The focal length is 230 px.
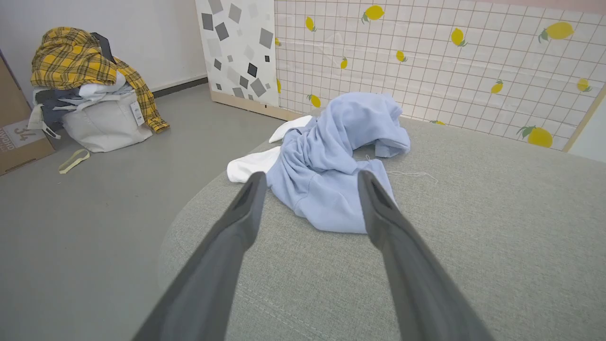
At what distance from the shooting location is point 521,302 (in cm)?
19.8

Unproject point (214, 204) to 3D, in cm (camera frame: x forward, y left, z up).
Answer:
(31.7, 12.1, -6.0)

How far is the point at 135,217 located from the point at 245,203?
35.15 inches

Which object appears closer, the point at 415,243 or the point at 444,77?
the point at 415,243

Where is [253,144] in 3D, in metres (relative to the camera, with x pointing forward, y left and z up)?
(1.142, 0.243, 0.083)

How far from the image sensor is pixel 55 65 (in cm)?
83.1

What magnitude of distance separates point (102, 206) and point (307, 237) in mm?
912

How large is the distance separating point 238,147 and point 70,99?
67.7cm

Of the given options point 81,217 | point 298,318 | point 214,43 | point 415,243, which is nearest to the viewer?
point 415,243

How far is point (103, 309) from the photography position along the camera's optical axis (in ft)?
1.74

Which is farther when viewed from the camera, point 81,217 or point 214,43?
point 214,43

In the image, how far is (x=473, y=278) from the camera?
0.716 ft

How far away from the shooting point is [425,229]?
0.26m

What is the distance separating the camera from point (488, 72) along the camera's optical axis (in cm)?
80.1

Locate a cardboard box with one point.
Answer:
[19,132]

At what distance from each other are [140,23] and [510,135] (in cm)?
201.4

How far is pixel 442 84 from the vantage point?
887 mm

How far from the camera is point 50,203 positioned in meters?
0.81
